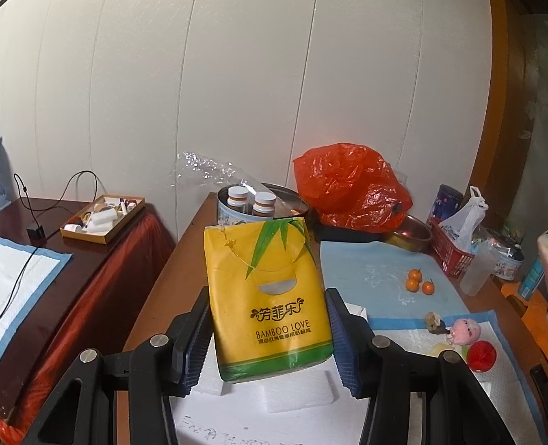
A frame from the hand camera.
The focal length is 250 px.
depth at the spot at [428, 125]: 74 cm
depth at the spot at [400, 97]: 71 cm
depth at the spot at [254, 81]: 70 cm
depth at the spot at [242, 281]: 10 cm
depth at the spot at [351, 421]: 24 cm
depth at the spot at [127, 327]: 60 cm
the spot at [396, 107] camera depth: 73 cm
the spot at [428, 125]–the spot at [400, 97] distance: 16 cm
